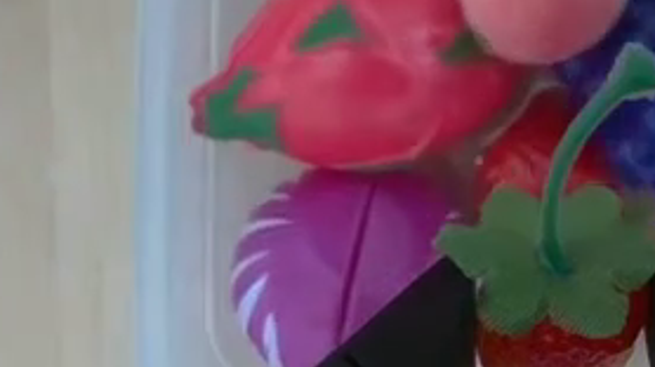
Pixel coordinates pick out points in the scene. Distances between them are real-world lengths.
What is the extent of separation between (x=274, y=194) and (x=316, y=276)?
0.079ft

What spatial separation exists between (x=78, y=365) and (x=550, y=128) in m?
0.16

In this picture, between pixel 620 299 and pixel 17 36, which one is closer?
pixel 620 299

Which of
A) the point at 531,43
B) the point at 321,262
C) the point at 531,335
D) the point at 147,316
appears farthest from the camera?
the point at 147,316

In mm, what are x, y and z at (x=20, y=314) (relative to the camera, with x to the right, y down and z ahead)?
(-87, 38, 247)

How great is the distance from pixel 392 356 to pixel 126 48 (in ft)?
0.57

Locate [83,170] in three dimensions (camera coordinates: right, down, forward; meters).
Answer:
(-0.066, -0.004, 0.235)

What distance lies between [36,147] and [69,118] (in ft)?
0.04

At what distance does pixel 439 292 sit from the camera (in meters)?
0.09

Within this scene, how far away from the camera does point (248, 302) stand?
16.8cm

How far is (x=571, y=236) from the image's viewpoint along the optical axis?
9.7 cm

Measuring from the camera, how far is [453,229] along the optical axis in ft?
0.34

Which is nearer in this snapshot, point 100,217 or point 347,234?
point 347,234

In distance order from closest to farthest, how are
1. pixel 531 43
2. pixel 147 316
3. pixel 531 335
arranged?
pixel 531 335 → pixel 531 43 → pixel 147 316

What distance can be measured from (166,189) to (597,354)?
0.376ft

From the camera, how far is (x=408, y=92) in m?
0.15

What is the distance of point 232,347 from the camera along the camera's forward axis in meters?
0.22

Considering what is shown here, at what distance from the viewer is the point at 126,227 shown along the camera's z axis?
232 millimetres

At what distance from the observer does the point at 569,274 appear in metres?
0.09

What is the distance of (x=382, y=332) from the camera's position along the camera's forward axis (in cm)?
8.0

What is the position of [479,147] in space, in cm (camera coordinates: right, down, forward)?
(3.4, -0.8, 16.7)

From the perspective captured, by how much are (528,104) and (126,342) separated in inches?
5.45

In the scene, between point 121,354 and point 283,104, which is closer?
point 283,104
